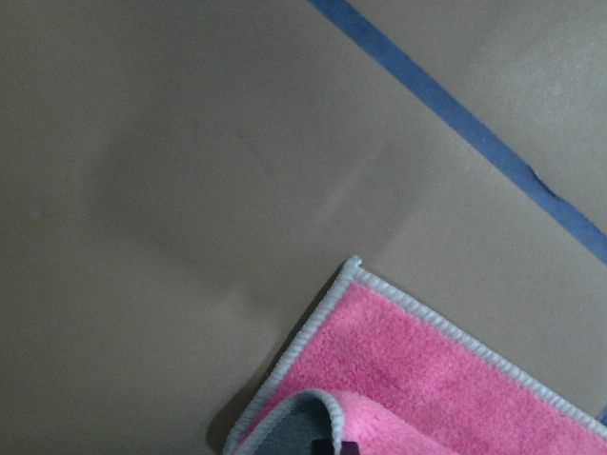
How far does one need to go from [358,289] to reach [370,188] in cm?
4.4

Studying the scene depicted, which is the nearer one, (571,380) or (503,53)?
(503,53)

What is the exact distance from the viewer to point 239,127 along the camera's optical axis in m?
0.181

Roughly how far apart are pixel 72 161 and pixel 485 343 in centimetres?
19.4

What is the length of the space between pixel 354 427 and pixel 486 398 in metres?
0.069

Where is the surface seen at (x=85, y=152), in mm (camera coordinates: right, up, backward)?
(-87, 30, -177)

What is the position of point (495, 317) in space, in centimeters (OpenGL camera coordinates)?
(8.8, -4.1, -20.2)

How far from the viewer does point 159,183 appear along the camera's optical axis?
0.594 feet

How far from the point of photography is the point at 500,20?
18.7 centimetres

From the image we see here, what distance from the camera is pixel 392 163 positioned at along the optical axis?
18.9 centimetres

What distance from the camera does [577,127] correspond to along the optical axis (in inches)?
7.70

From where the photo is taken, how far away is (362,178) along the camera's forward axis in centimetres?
18.9

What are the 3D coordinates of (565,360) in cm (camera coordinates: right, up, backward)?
(12.4, -6.3, -20.8)

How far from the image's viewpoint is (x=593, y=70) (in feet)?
0.634

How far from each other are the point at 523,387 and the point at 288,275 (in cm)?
12.1

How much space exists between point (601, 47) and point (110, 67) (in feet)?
0.681

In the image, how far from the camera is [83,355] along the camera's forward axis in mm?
186

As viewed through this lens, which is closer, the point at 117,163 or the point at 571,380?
the point at 117,163

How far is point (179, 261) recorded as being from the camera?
0.185 metres

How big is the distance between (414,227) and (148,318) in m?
0.120

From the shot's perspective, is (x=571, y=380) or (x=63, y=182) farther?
(x=571, y=380)
